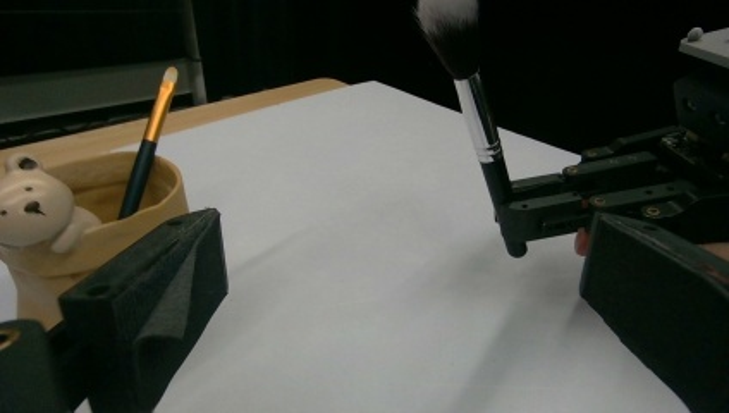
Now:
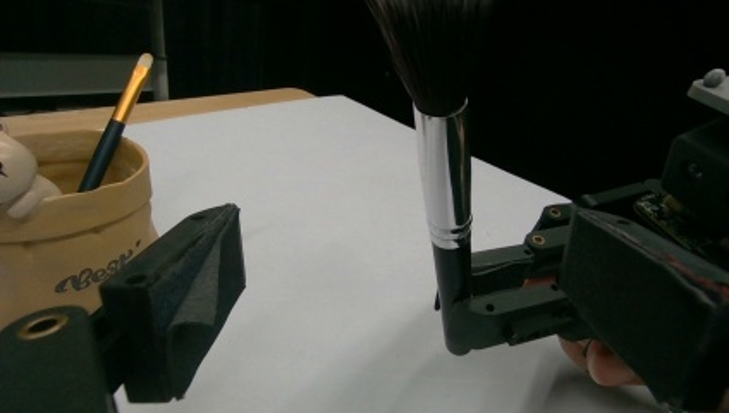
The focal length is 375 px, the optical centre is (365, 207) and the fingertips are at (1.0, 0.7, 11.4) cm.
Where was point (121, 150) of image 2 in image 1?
[156, 169]
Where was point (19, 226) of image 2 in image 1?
[64, 260]
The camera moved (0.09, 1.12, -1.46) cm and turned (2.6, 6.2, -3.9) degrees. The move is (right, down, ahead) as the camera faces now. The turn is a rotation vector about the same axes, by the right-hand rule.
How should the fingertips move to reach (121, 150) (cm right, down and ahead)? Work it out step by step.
In image 1: (156, 169)
Lens distortion: small
Corrected for the turn = (156, 169) rotated by (-2.6, -6.2, 3.9) degrees = (103, 168)
Disparity in x = 103 - 121 = -18 px
Pixels from centre = 103 - 365 = -262 px
Depth = (focal length * move right - pixels from centre * move ahead) / disparity = (375 * 0.09 - (-262) * (-1.46)) / (-18) = (33.75 - 382.52) / (-18) = -348.77 / (-18) = 19.4 cm
Right of the camera: about -12.8 cm
Down from the camera: about -3.0 cm
Offset = (right, down, depth) - fingertips = (-12.8, -3.0, 19.4) - (1.0, 0.7, 11.4) = (-13.8, -3.7, 8.0) cm
Would the fingertips close on that exact spot? no
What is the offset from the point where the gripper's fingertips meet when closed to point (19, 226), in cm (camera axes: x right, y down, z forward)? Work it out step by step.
In image 1: (64, 260)
Lens distortion: small
Corrected for the turn = (64, 260) rotated by (-2.6, -6.2, 3.9) degrees = (-16, 259)
Disparity in x = -16 - 19 = -35 px
Pixels from centre = -16 - 365 = -381 px
Depth = (focal length * move right - pixels from centre * move ahead) / disparity = (375 * 0.09 - (-381) * (-1.46)) / (-35) = (33.75 - 556.26) / (-35) = -522.51 / (-35) = 14.9 cm
Right of the camera: about -13.9 cm
Down from the camera: about 0.8 cm
Offset = (right, down, depth) - fingertips = (-13.9, 0.8, 14.9) - (1.0, 0.7, 11.4) = (-14.9, 0.1, 3.5) cm
Would the fingertips close on that exact spot? no
